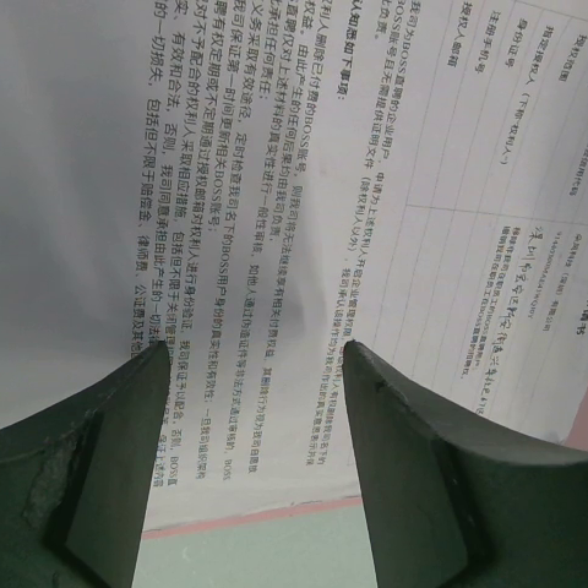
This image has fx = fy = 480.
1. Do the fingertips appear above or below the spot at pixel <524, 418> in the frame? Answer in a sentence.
The fingertips appear above the spot at pixel <524, 418> in the frame.
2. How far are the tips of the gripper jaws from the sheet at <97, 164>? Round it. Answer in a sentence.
The distance separating the sheet at <97, 164> from the fingertips is 7 cm.
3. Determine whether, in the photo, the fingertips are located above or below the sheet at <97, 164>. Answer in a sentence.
In the photo, the fingertips are below the sheet at <97, 164>.
